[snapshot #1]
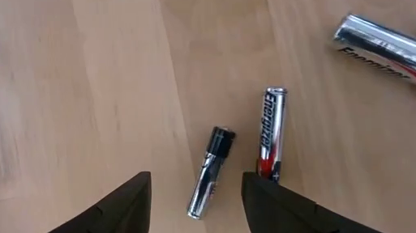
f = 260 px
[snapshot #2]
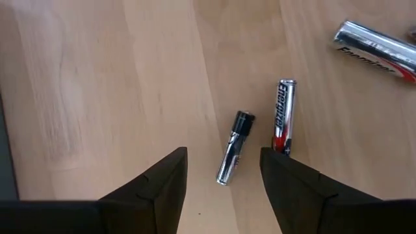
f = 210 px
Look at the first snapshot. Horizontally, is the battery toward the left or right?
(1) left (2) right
2
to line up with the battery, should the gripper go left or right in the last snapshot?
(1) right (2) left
1
